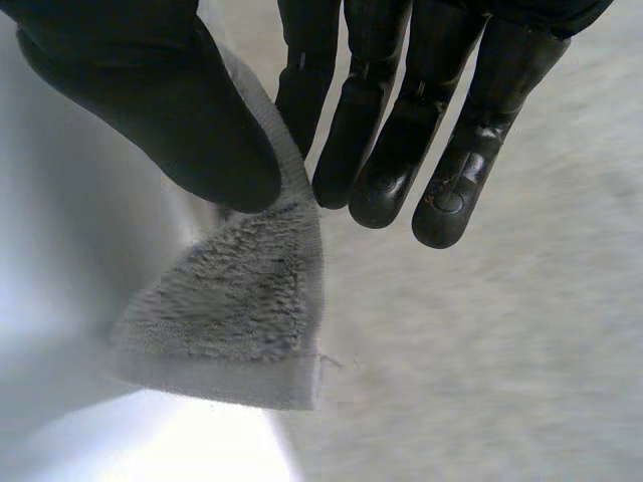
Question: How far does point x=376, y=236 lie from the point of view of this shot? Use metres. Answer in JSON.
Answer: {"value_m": 0.58}

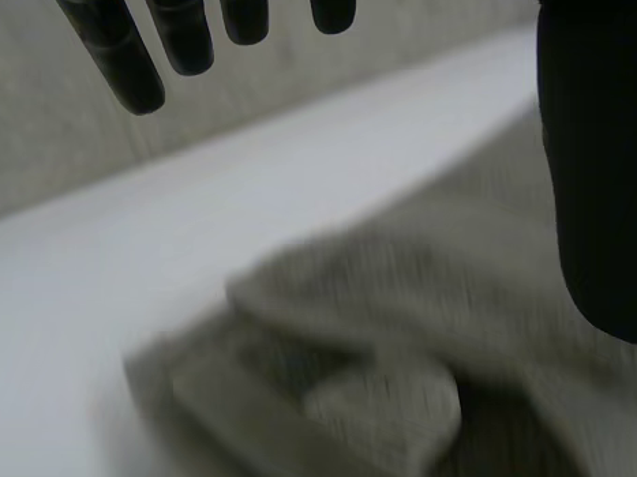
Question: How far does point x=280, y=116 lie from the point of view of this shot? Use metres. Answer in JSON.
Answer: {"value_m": 0.70}

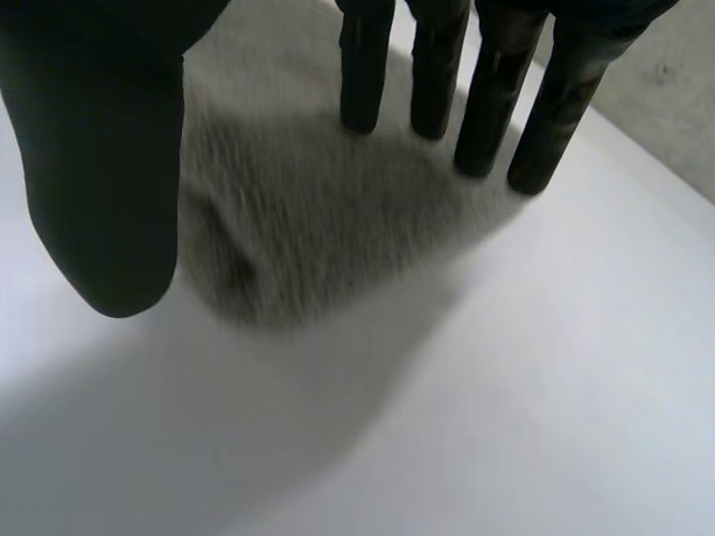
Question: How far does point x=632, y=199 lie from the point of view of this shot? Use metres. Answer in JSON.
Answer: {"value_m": 0.48}

